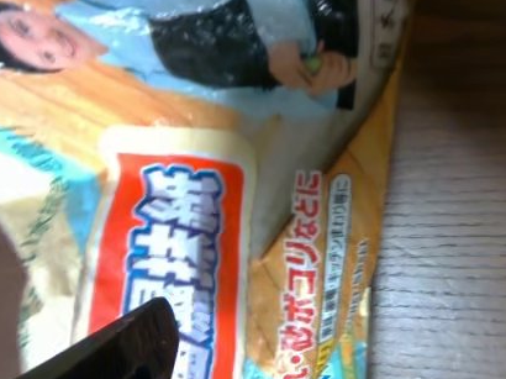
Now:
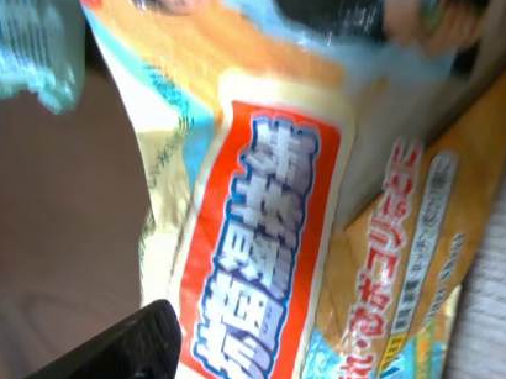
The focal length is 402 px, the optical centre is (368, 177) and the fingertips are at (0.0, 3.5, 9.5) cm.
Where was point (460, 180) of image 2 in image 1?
[357, 194]
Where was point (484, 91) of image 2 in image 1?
[365, 119]
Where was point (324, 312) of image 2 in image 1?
[253, 341]
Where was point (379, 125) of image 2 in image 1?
[279, 158]
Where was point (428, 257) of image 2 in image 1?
[341, 265]
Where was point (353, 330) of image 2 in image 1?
[285, 348]
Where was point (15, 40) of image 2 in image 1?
out of view
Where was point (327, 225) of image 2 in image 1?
[243, 258]
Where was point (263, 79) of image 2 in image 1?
[152, 128]
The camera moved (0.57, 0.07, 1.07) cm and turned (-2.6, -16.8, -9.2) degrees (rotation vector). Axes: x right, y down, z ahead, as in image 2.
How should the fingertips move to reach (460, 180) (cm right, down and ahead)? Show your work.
In image 1: (357, 194)
Lens distortion: small, but the shift is too small to rely on once the turn is undone
Estimated depth ≈ 9.1 cm
Right of the camera = (x - centre x) * depth / focal length = (460 - 368) * 9.1 / 402 = 2.1 cm
Down from the camera = (y - centre y) * depth / focal length = (180 - 177) * 9.1 / 402 = 0.1 cm
From the fingertips = (right, down, depth) - fingertips = (2.1, 0.1, 9.1) - (0.0, 3.5, 9.5) = (2.1, -3.4, -0.4) cm
If I closed now, would that point be between the fingertips? no
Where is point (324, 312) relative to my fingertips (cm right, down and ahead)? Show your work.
In image 1: (253, 341)
Lens distortion: small
Without the rotation = (253, 341) rotated by (2.6, 16.8, 9.2) degrees = (353, 303)
Disparity in x = 353 - 324 = 29 px
Pixels from centre = 353 - 368 = -15 px
Depth = (focal length * move right - pixels from centre * move ahead) / disparity = (402 * 0.57 - (-15) * 1.07) / 29 = (229.14 - (-16.05)) / 29 = 245.19 / 29 = 8.5 cm
Right of the camera = (x - centre x) * depth / focal length = (324 - 368) * 8.5 / 402 = -0.9 cm
Down from the camera = (y - centre y) * depth / focal length = (312 - 177) * 8.5 / 402 = 2.9 cm
From the fingertips = (right, down, depth) - fingertips = (-0.9, 2.9, 8.5) - (0.0, 3.5, 9.5) = (-0.9, -0.6, -1.0) cm
If I closed now, would that point be between the fingertips? yes
